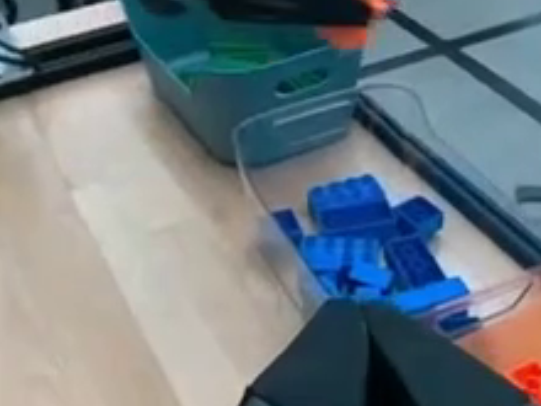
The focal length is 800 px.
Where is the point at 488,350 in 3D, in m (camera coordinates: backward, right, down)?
(-0.530, 0.146, 0.098)

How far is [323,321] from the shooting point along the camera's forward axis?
0.097 meters

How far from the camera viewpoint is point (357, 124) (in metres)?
0.828

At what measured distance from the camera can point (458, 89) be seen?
7.915 feet

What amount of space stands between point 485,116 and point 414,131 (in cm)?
160.1

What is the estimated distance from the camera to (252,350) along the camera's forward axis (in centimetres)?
60.8

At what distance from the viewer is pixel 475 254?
66.6 cm

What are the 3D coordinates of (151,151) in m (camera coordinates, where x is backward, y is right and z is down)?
(-0.819, -0.121, -0.053)

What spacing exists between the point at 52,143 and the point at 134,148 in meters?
0.088

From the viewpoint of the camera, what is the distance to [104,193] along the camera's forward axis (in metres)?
0.769

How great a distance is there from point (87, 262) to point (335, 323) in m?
0.623

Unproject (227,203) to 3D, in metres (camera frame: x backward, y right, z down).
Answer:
(-0.748, -0.040, 0.000)

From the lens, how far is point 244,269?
676 millimetres

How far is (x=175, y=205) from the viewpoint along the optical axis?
749mm

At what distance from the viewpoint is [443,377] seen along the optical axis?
0.263 feet

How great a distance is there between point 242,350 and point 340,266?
9.9 cm

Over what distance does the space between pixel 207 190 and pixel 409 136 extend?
203 millimetres

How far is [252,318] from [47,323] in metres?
0.163
